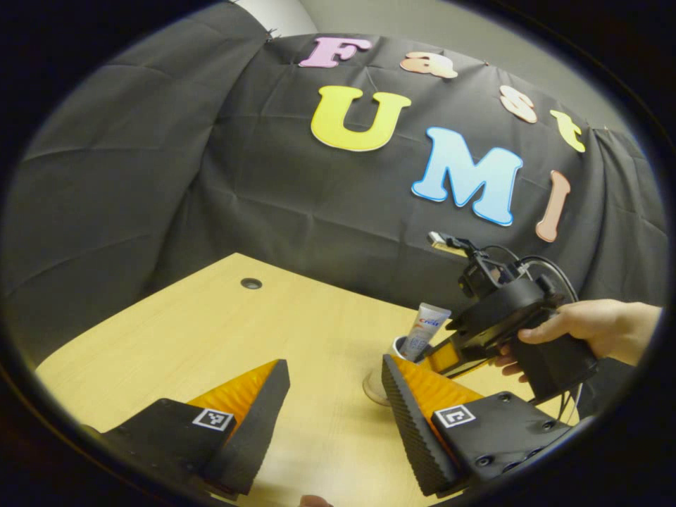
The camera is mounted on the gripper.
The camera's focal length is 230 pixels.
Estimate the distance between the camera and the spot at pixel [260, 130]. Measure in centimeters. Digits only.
80.3

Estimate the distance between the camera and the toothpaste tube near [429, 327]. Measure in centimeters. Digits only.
31.6

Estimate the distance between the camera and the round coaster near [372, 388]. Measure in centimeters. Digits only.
34.7

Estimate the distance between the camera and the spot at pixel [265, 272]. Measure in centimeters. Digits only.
74.0

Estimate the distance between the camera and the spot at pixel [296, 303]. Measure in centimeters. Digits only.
61.9

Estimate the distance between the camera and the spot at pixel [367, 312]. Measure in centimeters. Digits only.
66.4

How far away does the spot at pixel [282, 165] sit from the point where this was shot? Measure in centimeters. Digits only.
81.7

